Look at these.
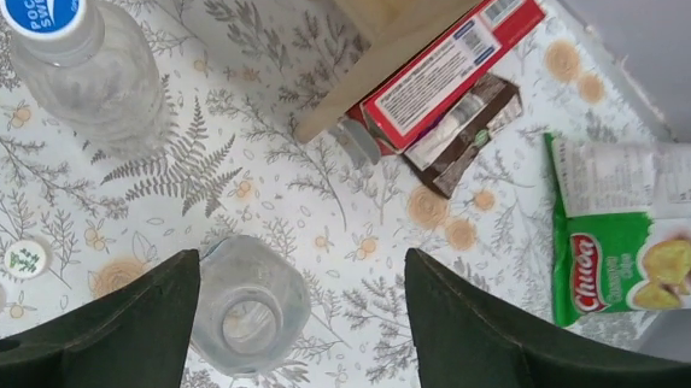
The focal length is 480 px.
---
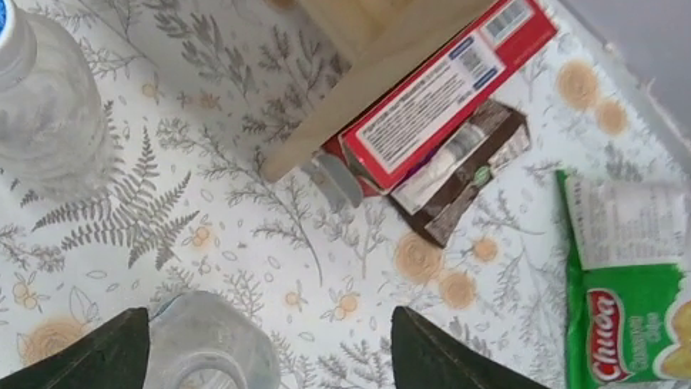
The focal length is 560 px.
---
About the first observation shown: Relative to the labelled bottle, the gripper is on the right.
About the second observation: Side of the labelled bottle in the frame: left.
